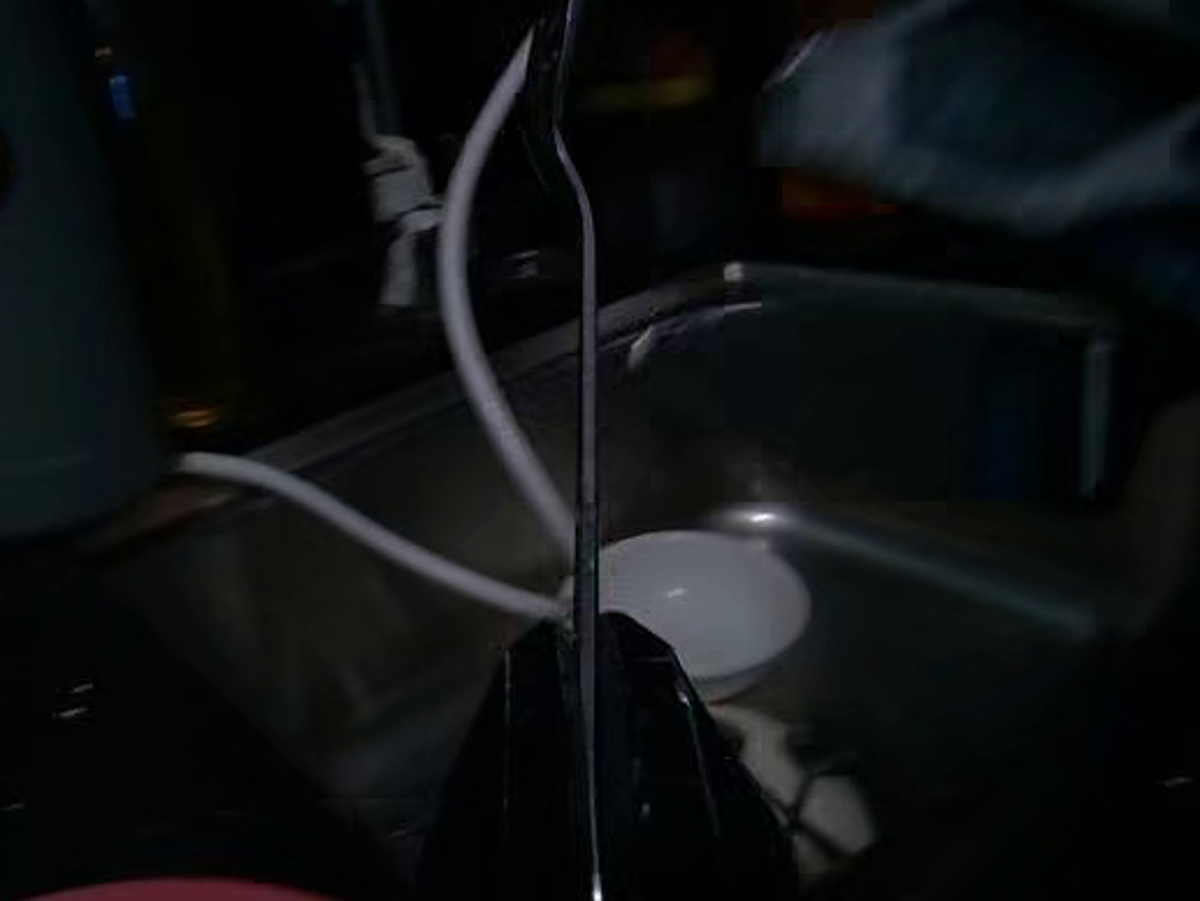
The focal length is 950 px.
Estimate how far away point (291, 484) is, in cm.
45.6
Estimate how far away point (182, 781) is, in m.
0.258
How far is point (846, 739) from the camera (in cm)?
51.6
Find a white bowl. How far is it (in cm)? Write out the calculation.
Position in the image: (711, 593)
Edges: (636, 536), (775, 656)
Apparent span = √((775 − 636)² + (656 − 536)²) = 184 px
Actual span ≈ 12.0 cm
Distance from the camera = focal length × actual span / apparent span = 950 × 12.0 / 184 = 62.0 cm
